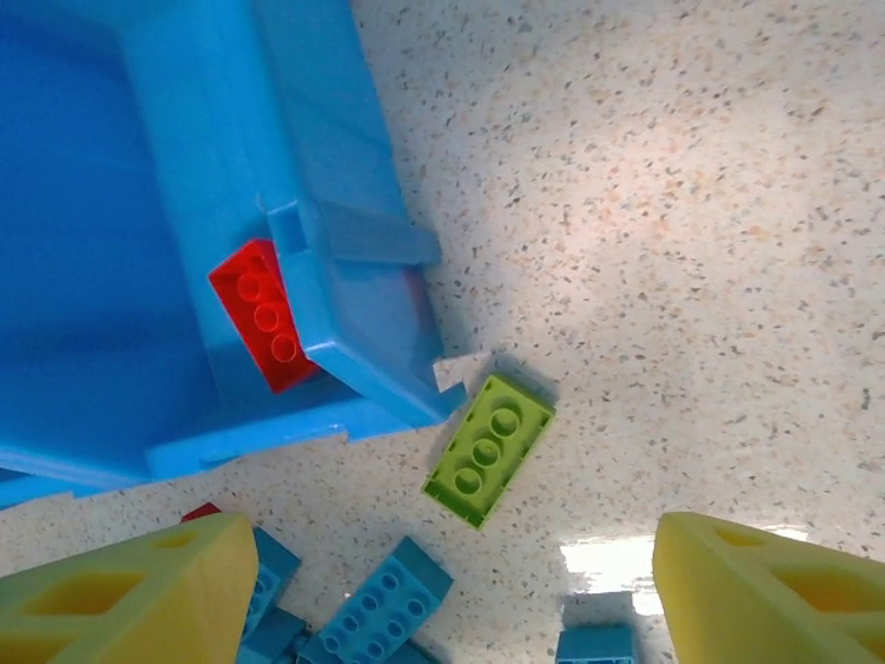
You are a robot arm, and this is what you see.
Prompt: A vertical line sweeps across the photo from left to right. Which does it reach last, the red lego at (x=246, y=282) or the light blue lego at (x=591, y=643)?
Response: the light blue lego

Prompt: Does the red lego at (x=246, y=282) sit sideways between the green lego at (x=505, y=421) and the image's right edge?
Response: no

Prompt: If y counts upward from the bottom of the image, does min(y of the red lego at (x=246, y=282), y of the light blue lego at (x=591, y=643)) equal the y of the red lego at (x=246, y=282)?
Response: no

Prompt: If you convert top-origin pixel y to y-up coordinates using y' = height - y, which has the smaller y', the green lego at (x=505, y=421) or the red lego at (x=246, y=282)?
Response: the green lego

